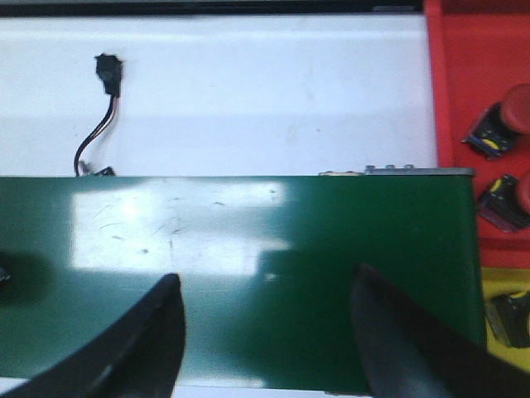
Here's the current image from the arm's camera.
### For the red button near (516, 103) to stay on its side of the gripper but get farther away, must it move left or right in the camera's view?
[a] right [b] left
[a]

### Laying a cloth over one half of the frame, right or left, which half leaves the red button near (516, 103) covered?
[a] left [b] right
[b]

